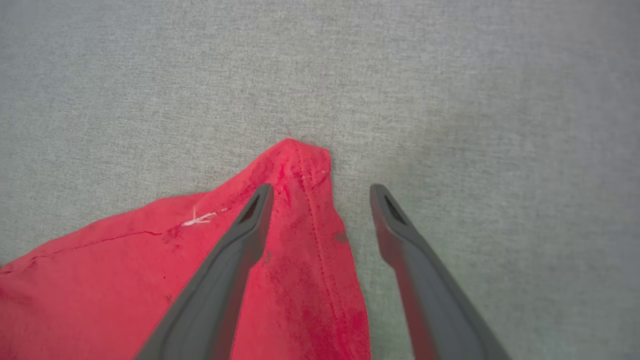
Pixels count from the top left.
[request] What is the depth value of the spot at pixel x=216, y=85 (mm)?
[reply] Approx. 158 mm
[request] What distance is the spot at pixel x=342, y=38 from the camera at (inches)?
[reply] Approx. 6.0 in
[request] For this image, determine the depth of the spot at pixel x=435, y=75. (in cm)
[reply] Approx. 14.0 cm
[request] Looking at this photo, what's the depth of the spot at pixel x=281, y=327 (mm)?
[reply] Approx. 129 mm
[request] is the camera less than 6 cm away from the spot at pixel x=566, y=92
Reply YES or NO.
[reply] NO
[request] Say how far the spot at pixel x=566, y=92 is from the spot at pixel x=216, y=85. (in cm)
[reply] Approx. 20.6 cm
